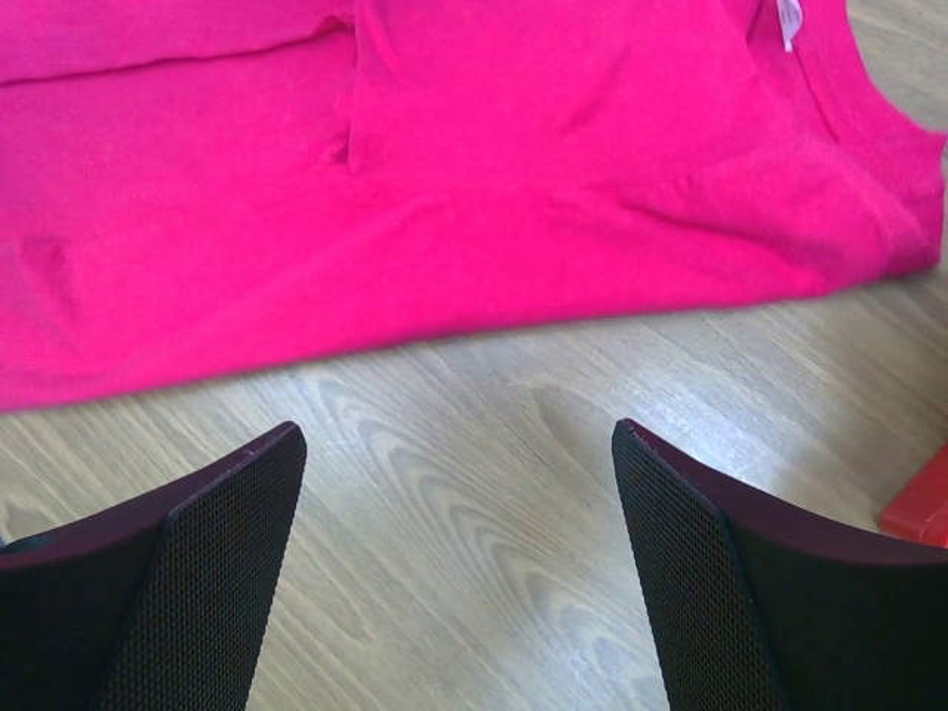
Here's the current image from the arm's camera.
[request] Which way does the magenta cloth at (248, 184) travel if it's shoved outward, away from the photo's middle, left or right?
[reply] Left
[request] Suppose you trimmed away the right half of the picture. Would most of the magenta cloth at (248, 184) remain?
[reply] Yes
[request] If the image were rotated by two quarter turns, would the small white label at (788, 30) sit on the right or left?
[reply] Left
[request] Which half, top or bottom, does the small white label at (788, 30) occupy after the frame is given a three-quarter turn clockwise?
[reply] Top
